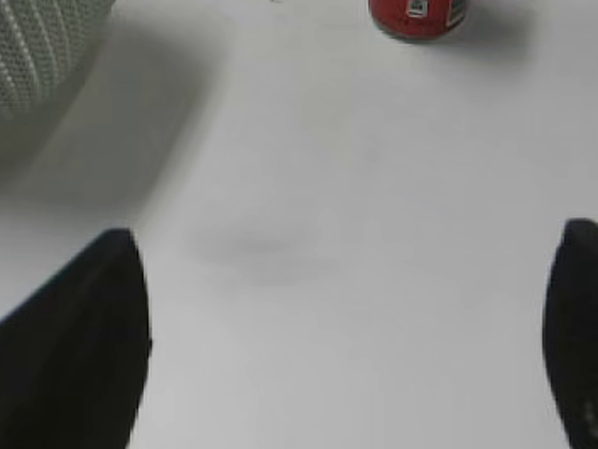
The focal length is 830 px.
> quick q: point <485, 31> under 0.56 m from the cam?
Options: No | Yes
Yes
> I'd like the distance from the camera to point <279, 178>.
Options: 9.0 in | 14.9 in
14.9 in
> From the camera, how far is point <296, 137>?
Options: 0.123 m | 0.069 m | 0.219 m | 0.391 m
0.391 m
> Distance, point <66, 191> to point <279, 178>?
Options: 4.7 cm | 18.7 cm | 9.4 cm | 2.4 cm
9.4 cm
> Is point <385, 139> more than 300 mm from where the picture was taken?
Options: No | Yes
Yes
